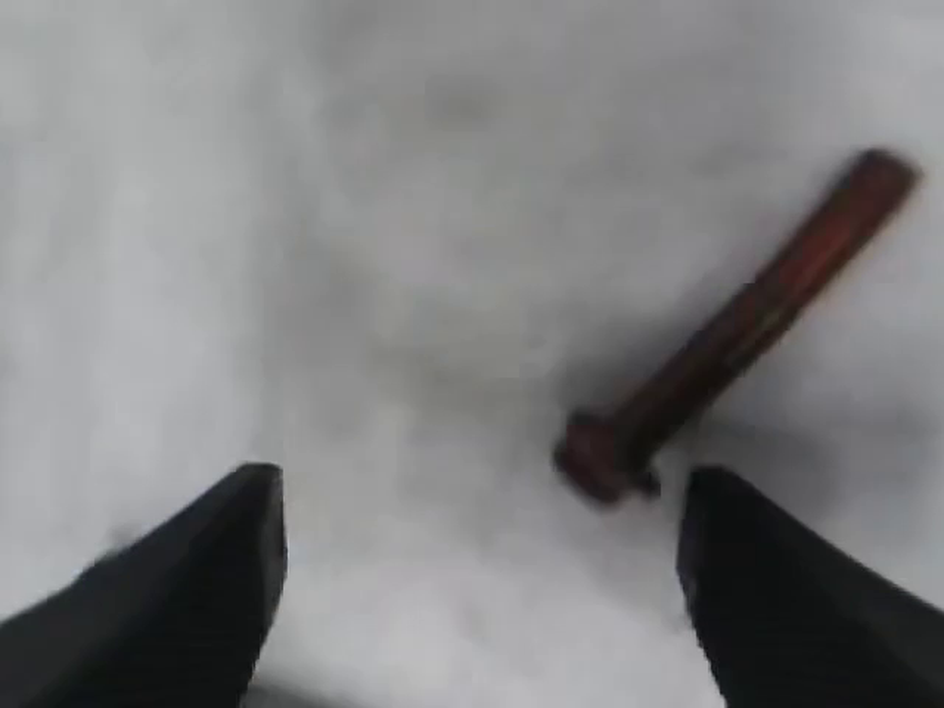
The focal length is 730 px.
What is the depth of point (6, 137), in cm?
15.2
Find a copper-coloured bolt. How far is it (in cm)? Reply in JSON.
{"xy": [738, 325], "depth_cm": 12.2}
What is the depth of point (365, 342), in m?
0.141
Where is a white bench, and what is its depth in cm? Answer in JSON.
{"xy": [369, 177], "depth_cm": 13.5}
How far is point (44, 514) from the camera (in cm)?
16.8
